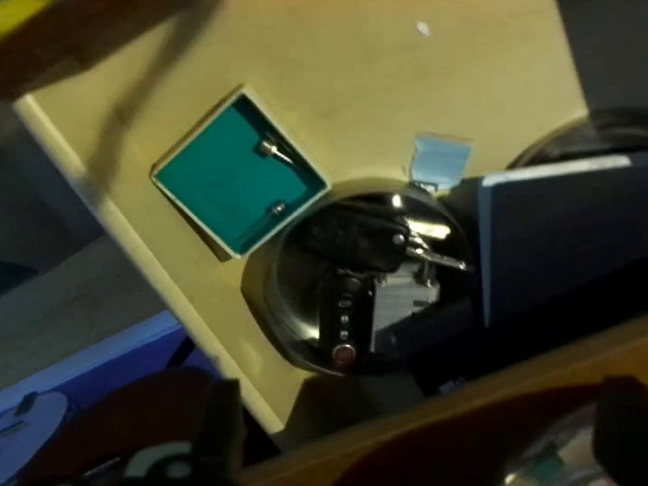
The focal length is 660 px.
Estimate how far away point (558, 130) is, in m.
0.361
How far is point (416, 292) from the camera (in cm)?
40.6
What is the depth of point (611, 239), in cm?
36.8
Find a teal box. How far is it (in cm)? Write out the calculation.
Location: (224, 181)
Edge pixels: (195, 127), (280, 228)
Apparent size = √((280 − 195)² + (228 − 127)²) = 132 px
True size ≈ 7.4 cm
Depth = focal length × true size / apparent size = 660 × 7.4 / 132 = 37.0 cm
